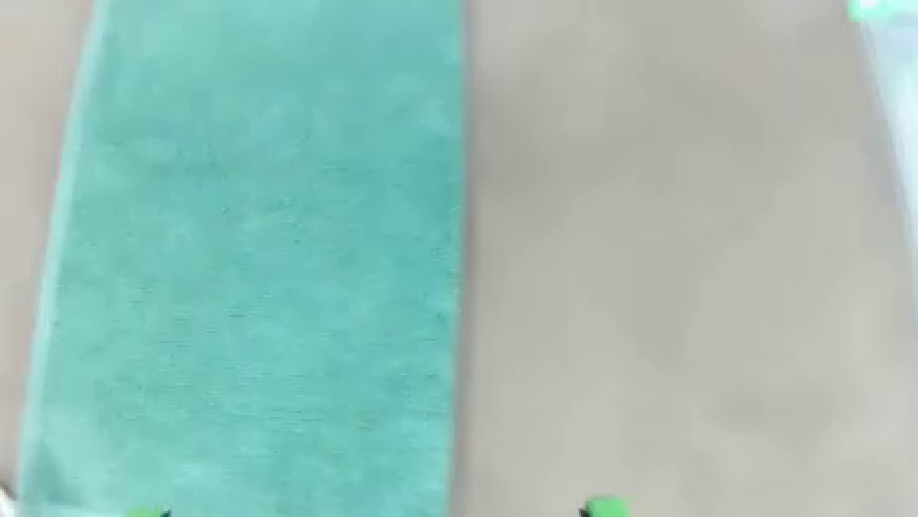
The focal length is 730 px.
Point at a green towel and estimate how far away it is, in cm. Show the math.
Location: (262, 212)
Edges: (54, 203), (464, 229)
Apparent size = sqrt((464 - 54)^2 + (229 - 203)^2) = 411 px
Physical size ≈ 17.6 cm
Distance = focal length * physical size / apparent size = 730 * 17.6 / 411 = 31.3 cm
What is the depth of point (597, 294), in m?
0.309
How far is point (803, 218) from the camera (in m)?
0.333
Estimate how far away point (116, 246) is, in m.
0.286
